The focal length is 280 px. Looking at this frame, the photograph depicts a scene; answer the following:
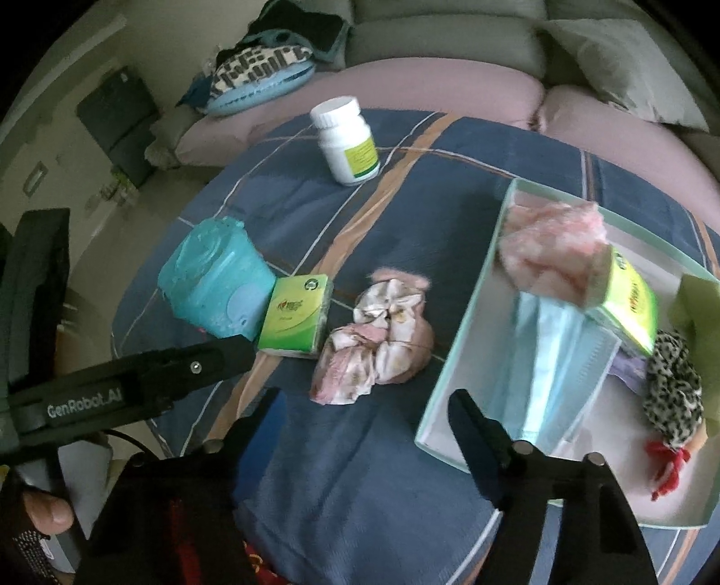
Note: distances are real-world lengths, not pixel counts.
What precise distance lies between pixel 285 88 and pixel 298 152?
2.189 ft

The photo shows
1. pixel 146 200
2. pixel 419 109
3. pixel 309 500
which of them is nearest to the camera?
pixel 309 500

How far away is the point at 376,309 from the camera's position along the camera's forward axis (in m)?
0.19

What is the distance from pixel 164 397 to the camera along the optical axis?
3.12 inches

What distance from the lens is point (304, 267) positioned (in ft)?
0.82

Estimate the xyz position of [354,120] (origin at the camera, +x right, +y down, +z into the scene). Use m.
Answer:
(-0.010, -0.201, 0.232)

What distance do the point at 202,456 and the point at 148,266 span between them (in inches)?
17.17

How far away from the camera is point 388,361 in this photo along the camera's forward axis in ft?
0.55

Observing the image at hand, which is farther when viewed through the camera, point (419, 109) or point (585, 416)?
point (419, 109)

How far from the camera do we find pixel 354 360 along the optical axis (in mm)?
170

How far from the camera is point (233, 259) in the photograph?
17.5cm

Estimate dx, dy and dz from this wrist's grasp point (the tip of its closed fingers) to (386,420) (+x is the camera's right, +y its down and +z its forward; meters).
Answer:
(0.013, 0.030, 0.039)

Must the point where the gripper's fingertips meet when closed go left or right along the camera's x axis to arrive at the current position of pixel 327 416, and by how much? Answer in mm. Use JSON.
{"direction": "left", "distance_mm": 26}

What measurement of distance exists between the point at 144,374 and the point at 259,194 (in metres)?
0.33

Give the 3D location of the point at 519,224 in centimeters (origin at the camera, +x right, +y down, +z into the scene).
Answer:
(11.8, -7.0, 17.7)

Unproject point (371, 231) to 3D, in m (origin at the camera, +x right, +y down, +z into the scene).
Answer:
(0.006, -0.080, 0.249)

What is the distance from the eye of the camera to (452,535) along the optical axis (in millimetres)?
122

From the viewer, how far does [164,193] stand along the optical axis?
1.92 meters

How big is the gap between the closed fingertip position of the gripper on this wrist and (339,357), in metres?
0.05

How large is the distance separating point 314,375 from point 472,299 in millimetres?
112

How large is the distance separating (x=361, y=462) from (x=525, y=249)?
0.18 meters

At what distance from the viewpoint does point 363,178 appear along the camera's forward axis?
0.29 meters

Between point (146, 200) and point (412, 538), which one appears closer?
point (412, 538)

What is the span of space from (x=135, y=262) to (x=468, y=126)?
7.138 ft

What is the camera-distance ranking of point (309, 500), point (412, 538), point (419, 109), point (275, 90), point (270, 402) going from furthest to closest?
point (275, 90) > point (419, 109) > point (309, 500) > point (412, 538) > point (270, 402)

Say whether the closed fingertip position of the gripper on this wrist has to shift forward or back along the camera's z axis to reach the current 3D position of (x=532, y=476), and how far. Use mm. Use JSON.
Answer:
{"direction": "back", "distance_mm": 73}
